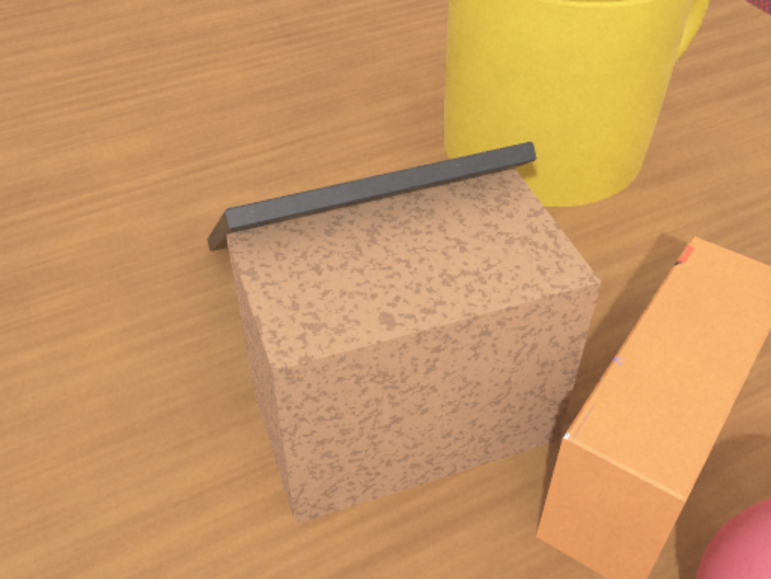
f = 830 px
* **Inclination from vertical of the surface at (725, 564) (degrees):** 27
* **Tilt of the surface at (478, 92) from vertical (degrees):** 1
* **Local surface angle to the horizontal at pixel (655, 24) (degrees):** 90
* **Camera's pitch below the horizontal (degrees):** 46
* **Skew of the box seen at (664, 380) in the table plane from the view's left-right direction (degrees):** 55
